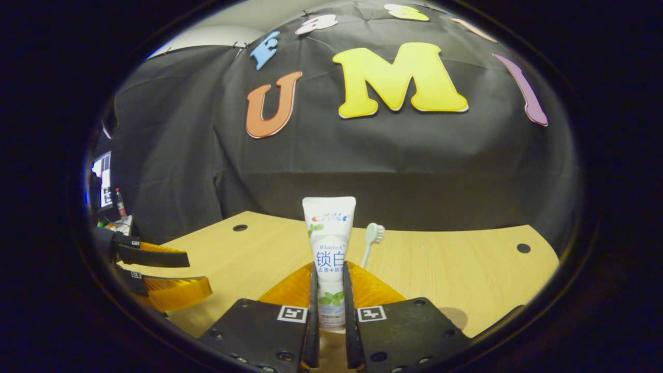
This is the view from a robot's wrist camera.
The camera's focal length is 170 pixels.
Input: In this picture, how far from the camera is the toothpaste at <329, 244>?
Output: 13.1 centimetres
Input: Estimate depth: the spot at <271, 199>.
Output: 63.4 centimetres
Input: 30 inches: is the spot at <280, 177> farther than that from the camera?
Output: no
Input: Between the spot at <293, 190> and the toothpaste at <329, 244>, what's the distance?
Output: 46.3 centimetres
